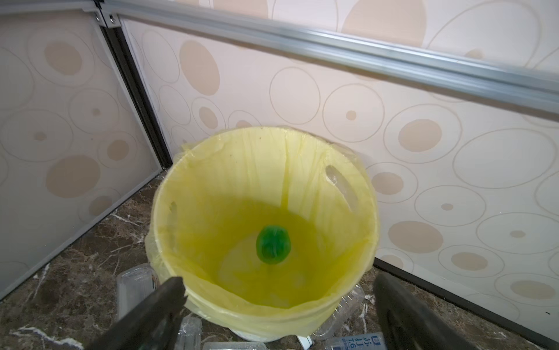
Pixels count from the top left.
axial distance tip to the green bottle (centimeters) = 25.2
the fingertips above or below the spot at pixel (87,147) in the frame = below
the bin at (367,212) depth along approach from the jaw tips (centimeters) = 13.5
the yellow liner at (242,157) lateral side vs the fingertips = left
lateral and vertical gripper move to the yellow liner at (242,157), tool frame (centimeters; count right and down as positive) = -6.4, 5.0
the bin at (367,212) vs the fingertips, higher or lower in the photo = higher
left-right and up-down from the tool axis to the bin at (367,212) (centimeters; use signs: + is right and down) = 11.3, 6.4
